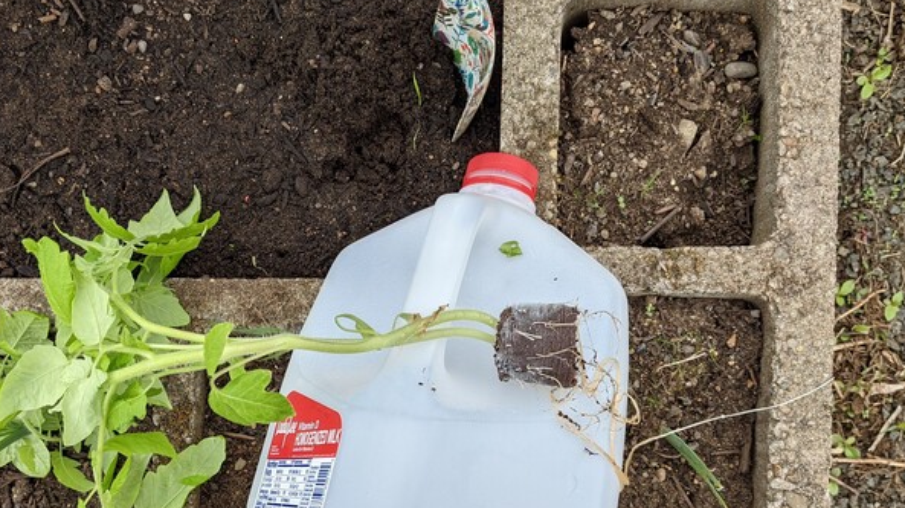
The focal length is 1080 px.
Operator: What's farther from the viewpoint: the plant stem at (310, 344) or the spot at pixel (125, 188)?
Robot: the spot at pixel (125, 188)
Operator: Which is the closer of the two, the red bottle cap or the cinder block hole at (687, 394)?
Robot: the red bottle cap
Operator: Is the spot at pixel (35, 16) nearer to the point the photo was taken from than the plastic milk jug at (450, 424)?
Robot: no
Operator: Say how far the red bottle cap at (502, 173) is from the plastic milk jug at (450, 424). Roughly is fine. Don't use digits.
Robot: five inches
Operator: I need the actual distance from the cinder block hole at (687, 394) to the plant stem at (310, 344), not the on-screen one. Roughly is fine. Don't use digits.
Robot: eleven inches
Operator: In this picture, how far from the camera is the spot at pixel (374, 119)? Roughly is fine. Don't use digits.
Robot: twenty-eight inches
